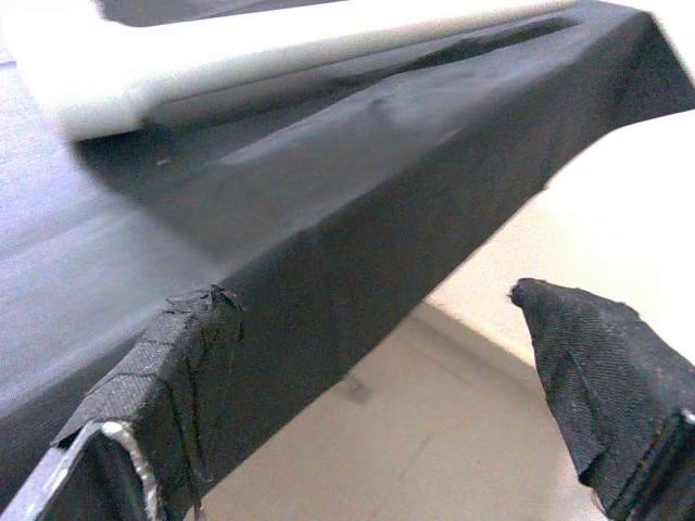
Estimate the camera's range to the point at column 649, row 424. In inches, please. 2.5 inches
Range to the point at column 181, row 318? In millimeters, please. 81 millimeters
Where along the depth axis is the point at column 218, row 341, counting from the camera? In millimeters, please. 87 millimeters
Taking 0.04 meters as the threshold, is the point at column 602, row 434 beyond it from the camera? yes
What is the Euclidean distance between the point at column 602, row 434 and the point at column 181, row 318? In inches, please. 3.0 inches
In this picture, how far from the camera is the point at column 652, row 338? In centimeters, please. 7.2 centimeters
